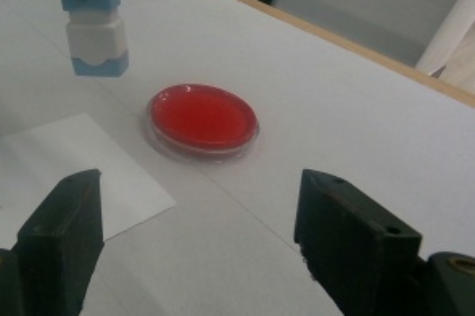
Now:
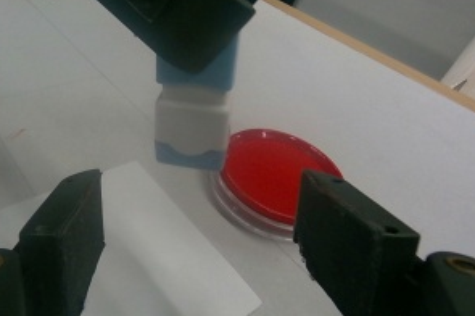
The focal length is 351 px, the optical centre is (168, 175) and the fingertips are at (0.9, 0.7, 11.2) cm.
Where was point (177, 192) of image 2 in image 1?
[117, 133]
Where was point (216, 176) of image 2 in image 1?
[149, 119]
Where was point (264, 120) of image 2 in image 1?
[193, 77]
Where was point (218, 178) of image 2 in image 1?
[149, 119]
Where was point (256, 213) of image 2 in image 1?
[180, 143]
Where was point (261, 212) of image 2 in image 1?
[181, 140]
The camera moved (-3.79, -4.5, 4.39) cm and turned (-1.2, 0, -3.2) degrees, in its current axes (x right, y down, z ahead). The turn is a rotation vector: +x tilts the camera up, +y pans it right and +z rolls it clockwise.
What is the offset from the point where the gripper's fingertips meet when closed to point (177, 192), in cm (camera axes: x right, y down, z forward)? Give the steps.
Match in image 1: (117, 133)
Lens distortion: small
Without the rotation = (117, 133) rotated by (1.2, 0, 3.2) degrees = (119, 123)
Shift in y = 123 - 192 = -69 px
Pixels from centre = 123 - 175 = -52 px
Depth = (focal length * move down - pixels from centre * move ahead) / shift = (351 * (-4.5) - (-52) * 4.39) / (-69) = (-1579.5 - (-228.28)) / (-69) = -1351.22 / (-69) = 19.6 cm
Right of the camera = (x - centre x) * depth / focal length = (177 - 168) * 19.6 / 351 = 0.5 cm
Down from the camera = (y - centre y) * depth / focal length = (192 - 175) * 19.6 / 351 = 0.9 cm
From the fingertips = (right, down, depth) - fingertips = (0.5, 0.9, 19.6) - (0.9, 0.7, 11.2) = (-0.4, 0.2, 8.4) cm
Between the fingers? no
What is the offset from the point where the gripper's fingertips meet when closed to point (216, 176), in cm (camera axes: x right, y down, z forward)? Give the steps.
Match in image 1: (149, 119)
Lens distortion: small
Without the rotation = (149, 119) rotated by (1.2, 0, 3.2) degrees = (152, 110)
Shift in y = 110 - 176 = -66 px
Pixels from centre = 110 - 175 = -65 px
Depth = (focal length * move down - pixels from centre * move ahead) / shift = (351 * (-4.5) - (-65) * 4.39) / (-66) = (-1579.5 - (-285.35)) / (-66) = -1294.15 / (-66) = 19.6 cm
Right of the camera = (x - centre x) * depth / focal length = (216 - 168) * 19.6 / 351 = 2.7 cm
Down from the camera = (y - centre y) * depth / focal length = (176 - 175) * 19.6 / 351 = 0.1 cm
From the fingertips = (right, down, depth) - fingertips = (2.7, 0.1, 19.6) - (0.9, 0.7, 11.2) = (1.8, -0.6, 8.4) cm
Between the fingers? no
